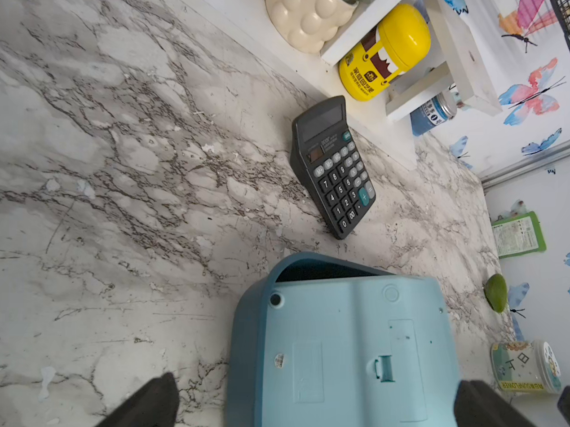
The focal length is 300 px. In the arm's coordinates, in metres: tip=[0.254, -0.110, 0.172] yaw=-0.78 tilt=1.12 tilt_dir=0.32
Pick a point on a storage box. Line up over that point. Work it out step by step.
Storage box: at (241, 367)
Spot straight below the gripper: (151, 388)
Offset right in the picture ~ 0.045 m
Offset up in the picture ~ 0.012 m
Picture right, in the arm's axes = (cos(yaw), sin(yaw)) = (cos(-0.78), sin(-0.78)) = (0.711, -0.703)
Picture up, in the arm's axes = (-sin(yaw), cos(yaw)) = (0.703, 0.711)
Move = offset right * picture right + offset up * picture up = 0.045 * (0.711, -0.703) + 0.012 * (0.703, 0.711) = (0.040, -0.023) m
New position = tip + move = (0.254, -0.110) + (0.040, -0.023) = (0.294, -0.133) m
Distance to move = sqrt(0.040**2 + (-0.023)**2) = 0.046 m
Lined up already (within 0.02 m)? 0.046 >= 0.02, so no
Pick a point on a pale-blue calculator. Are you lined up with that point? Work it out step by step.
Pale-blue calculator: at (346, 367)
Spot straight below the gripper: (151, 388)
Offset right in the picture ~ 0.086 m
Offset up in the picture ~ 0.011 m
Picture right, in the arm's axes = (cos(yaw), sin(yaw)) = (cos(-0.78), sin(-0.78)) = (0.711, -0.703)
Picture up, in the arm's axes = (-sin(yaw), cos(yaw)) = (0.703, 0.711)
Move = offset right * picture right + offset up * picture up = 0.086 * (0.711, -0.703) + 0.011 * (0.703, 0.711) = (0.069, -0.053) m
New position = tip + move = (0.254, -0.110) + (0.069, -0.053) = (0.323, -0.163) m
Distance to move = sqrt(0.069**2 + (-0.053)**2) = 0.087 m
Lined up (within 0.02 m)? 0.087 >= 0.02, so no
